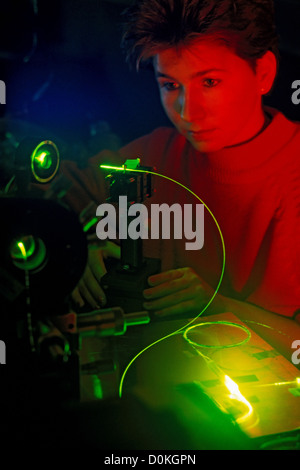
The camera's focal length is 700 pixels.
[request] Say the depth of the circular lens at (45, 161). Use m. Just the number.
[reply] 0.830
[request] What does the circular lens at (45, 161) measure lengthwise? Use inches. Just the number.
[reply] 2.0
